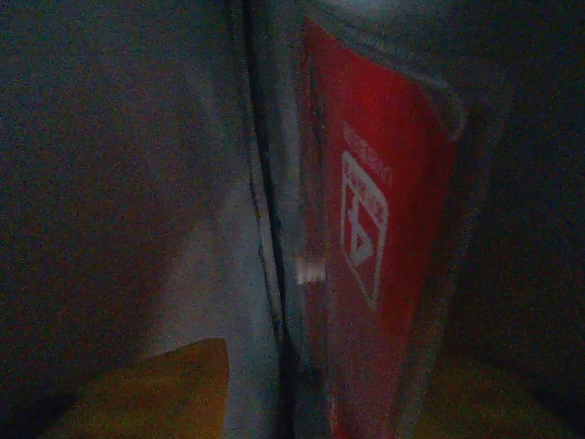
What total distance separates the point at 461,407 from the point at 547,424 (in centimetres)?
1.2

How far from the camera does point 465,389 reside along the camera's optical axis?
65 mm

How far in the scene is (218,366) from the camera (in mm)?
86

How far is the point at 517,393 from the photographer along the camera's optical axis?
62 millimetres

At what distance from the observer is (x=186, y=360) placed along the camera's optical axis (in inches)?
3.09

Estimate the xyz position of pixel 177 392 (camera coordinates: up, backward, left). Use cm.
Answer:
(-3.2, -6.7, 2.2)

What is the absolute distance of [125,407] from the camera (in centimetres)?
6.4

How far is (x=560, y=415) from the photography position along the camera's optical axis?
0.06 m

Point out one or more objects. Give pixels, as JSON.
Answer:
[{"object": "red flat pack", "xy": [375, 229]}]

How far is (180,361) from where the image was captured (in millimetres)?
78

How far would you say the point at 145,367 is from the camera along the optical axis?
0.07 meters

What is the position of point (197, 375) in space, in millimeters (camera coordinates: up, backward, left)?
(-31, -74, 19)
